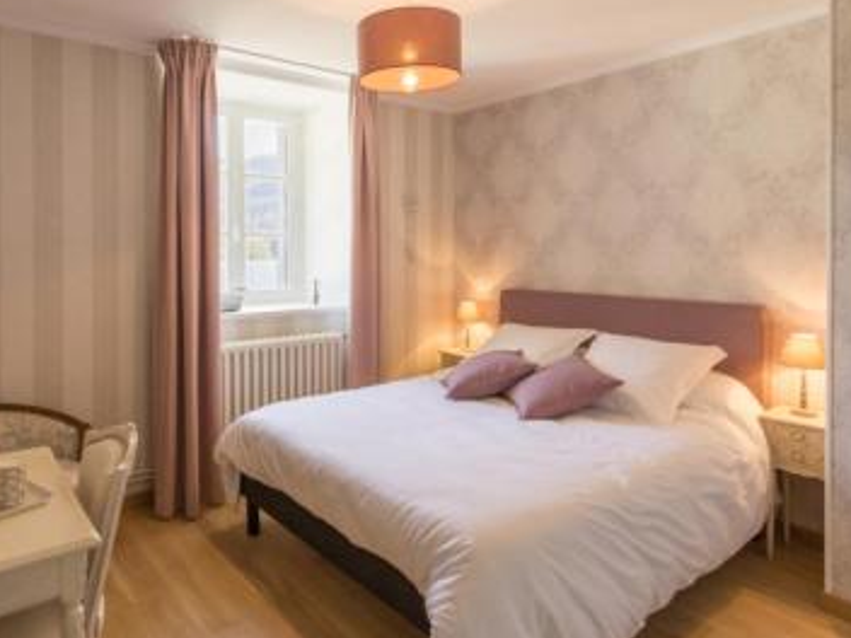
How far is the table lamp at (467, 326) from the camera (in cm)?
415.0
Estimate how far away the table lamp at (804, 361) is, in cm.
255.9
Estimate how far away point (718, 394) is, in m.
2.70
